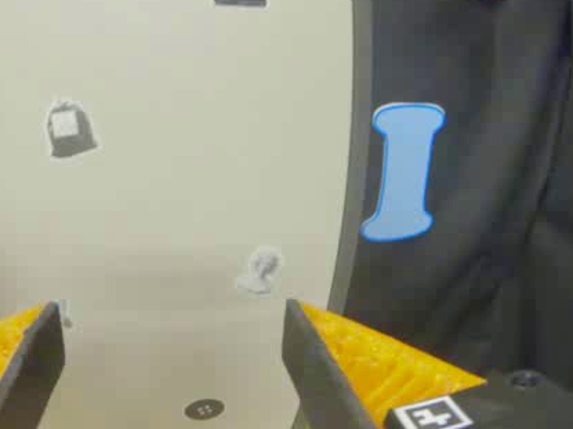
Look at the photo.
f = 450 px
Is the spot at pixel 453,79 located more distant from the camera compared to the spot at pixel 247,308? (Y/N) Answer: Y
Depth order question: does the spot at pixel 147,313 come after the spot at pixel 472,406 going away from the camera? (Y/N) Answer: Y
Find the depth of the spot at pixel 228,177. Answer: about 35.4 cm
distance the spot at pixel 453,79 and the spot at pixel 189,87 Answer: about 74.1 cm
